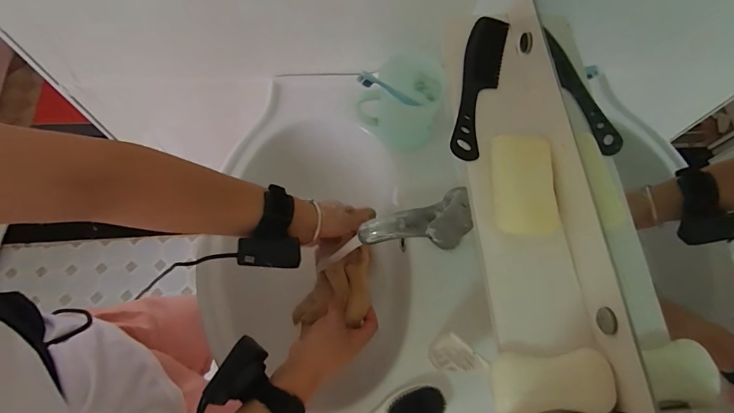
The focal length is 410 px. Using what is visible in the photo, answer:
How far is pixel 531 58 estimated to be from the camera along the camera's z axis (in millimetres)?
427

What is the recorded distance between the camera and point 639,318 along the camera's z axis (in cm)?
33.2

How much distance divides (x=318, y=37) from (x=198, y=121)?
1.028ft

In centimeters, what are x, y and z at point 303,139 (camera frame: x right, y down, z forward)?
(-10.4, -10.9, 66.5)

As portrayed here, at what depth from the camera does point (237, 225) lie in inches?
18.03

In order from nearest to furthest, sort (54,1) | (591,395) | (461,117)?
1. (591,395)
2. (461,117)
3. (54,1)

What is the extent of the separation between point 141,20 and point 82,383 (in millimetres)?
469

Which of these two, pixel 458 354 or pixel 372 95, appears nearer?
pixel 458 354

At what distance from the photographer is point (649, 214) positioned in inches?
21.80

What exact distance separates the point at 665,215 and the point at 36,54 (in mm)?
934

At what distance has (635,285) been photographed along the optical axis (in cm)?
34.3

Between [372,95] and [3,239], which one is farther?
[3,239]

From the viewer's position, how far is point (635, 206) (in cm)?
56.1

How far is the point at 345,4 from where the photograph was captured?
52.6 centimetres

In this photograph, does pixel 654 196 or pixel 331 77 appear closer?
pixel 654 196

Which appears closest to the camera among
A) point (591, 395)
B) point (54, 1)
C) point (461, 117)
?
point (591, 395)

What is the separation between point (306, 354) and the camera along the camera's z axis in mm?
459

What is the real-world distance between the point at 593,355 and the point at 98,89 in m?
0.797

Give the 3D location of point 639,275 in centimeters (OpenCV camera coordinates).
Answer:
(23.2, 5.9, 34.5)

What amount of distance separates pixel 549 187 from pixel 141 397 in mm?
449

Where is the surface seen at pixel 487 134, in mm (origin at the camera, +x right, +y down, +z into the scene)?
(116, -70, 394)

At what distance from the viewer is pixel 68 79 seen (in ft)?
2.186

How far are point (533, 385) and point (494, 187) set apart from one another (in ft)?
0.545
